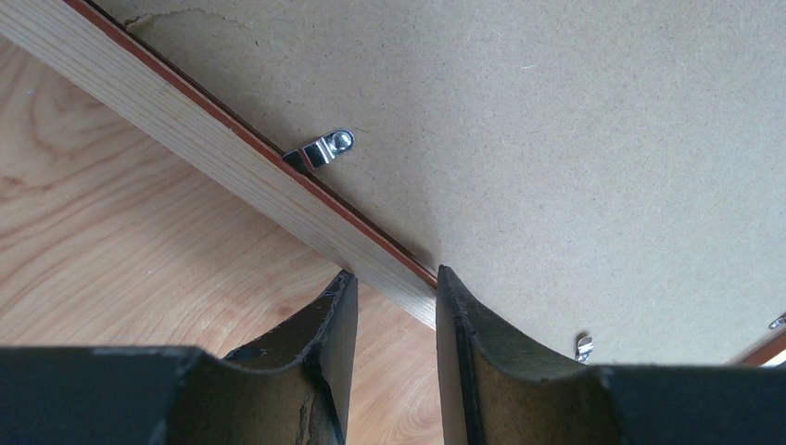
How far do the arm's fingertips sit from the metal clip at 334,144?
[1] 31 millimetres
[2] 89 millimetres
[3] 151 millimetres
[4] 53 millimetres
4
